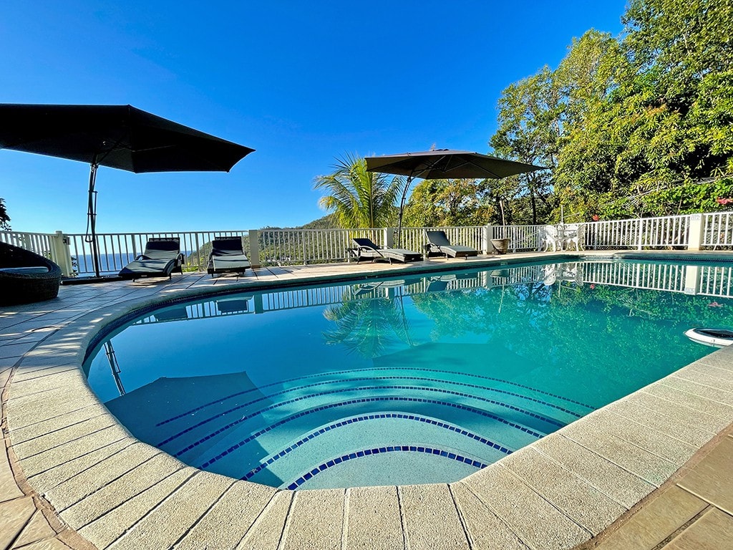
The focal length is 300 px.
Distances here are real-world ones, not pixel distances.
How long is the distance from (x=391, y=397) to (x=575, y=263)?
1015 centimetres

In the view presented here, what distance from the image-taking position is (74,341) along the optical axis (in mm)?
2537

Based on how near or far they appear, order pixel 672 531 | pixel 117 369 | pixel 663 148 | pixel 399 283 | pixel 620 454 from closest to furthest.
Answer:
pixel 672 531
pixel 620 454
pixel 117 369
pixel 399 283
pixel 663 148

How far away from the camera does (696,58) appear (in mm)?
9891

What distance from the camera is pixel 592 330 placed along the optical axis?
138 inches

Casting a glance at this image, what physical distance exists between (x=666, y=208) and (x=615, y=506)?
1411 cm

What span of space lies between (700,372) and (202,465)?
2890 millimetres

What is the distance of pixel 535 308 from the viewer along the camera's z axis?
4578 mm

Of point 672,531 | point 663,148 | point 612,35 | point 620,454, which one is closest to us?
point 672,531

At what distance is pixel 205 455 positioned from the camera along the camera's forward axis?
1.63 m

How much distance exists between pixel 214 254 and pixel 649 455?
7.78 m

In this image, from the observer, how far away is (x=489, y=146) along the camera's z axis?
1542 cm

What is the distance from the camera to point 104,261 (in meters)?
7.34

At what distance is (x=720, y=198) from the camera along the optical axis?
950cm

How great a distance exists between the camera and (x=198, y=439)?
1765mm

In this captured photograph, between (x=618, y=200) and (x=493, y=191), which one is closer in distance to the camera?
(x=618, y=200)

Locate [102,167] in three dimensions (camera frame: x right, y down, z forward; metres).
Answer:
(-5.34, -2.17, 6.13)

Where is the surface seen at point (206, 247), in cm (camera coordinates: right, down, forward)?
(-427, -74, 807)

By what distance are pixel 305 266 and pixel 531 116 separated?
44.4 ft

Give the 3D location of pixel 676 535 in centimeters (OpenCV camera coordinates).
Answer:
(84, 70, 82)

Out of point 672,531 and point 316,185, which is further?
point 316,185

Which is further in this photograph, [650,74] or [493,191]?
[493,191]

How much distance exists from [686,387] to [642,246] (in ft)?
40.4
